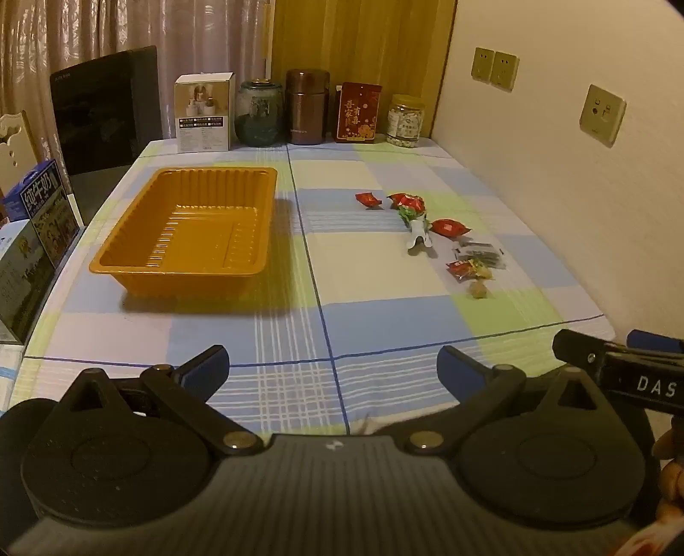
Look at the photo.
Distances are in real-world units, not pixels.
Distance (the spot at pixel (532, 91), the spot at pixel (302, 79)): 53.4cm
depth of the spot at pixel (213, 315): 34.8cm
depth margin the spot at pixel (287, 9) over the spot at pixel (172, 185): 11.6cm
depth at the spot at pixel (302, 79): 67.5cm
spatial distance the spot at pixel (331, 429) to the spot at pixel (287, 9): 88.4cm
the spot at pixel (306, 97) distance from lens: 70.0cm
